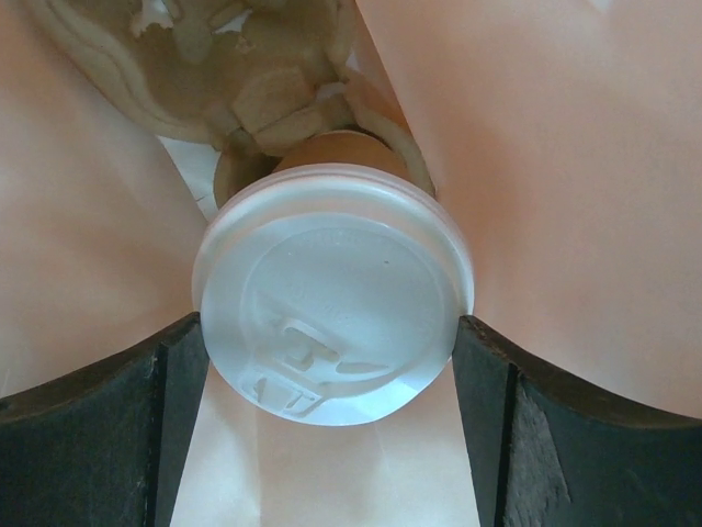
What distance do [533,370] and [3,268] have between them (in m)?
0.190

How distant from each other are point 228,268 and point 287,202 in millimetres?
25

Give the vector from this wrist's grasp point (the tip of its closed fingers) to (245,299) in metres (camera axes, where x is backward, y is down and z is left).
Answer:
(0.015, -0.009, 0.023)

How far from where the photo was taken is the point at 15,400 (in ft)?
0.268

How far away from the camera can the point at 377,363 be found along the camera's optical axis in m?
0.144

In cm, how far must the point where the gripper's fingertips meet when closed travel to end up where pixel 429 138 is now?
10.8

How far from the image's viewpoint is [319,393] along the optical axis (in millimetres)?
147

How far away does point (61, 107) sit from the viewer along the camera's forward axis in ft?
0.587

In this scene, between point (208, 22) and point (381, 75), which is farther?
point (381, 75)

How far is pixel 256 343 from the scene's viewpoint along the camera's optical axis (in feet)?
0.458

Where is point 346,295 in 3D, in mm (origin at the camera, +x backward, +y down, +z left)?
(-135, 9, 1)

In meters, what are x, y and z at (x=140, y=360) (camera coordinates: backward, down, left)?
(-0.101, 0.021, 0.045)

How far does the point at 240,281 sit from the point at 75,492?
2.62 inches

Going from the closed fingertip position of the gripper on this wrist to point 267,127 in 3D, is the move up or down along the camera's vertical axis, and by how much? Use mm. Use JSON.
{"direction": "up", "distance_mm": 72}

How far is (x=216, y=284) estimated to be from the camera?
0.132 metres

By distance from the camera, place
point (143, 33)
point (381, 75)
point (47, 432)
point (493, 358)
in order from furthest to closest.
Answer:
point (381, 75), point (143, 33), point (493, 358), point (47, 432)

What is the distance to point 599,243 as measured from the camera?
23.4cm

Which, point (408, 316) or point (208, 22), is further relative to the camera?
point (208, 22)

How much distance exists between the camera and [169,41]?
175 millimetres

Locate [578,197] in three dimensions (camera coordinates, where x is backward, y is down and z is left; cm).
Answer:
(-22.8, -3.2, -11.0)

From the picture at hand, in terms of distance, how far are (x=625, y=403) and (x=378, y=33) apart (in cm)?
16.5

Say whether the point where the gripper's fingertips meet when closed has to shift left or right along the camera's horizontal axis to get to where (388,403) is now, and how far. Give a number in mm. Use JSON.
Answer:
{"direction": "right", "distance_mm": 18}

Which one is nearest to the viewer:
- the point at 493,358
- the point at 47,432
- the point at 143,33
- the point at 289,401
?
the point at 47,432

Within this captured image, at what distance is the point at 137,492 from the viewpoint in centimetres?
9.5

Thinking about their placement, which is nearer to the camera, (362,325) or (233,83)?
(362,325)

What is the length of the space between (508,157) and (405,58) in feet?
0.218

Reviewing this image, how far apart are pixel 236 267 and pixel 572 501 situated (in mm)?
94
